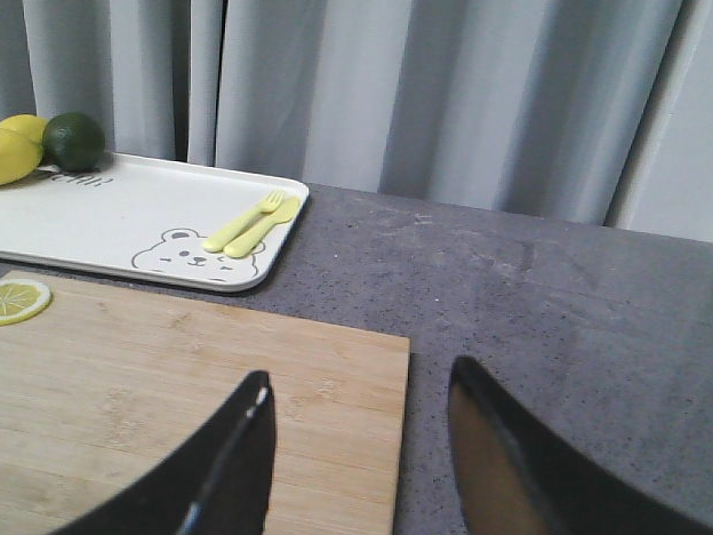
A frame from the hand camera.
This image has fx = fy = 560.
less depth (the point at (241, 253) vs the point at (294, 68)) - the point at (241, 253)
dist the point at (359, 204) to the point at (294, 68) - 20.1 centimeters
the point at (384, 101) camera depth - 70.0 centimeters
